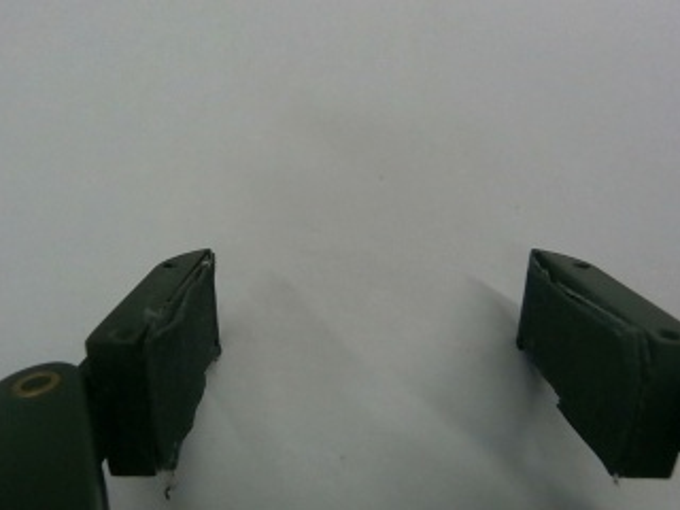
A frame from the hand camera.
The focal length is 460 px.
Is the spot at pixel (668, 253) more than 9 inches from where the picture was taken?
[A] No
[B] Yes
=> A
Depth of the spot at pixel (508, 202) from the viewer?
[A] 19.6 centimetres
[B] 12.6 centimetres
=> B
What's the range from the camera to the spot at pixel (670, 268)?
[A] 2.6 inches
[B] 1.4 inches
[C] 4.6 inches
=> C
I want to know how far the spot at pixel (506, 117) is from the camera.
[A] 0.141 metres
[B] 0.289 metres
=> A
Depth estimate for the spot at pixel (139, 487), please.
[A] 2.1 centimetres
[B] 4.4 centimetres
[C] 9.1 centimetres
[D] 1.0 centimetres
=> C
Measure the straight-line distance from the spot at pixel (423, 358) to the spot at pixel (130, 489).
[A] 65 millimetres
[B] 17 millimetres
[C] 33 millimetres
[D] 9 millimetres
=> A
